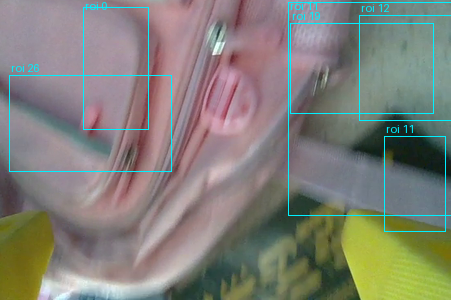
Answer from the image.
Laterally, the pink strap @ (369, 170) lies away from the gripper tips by nine centimetres right.
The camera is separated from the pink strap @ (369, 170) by sixteen centimetres.
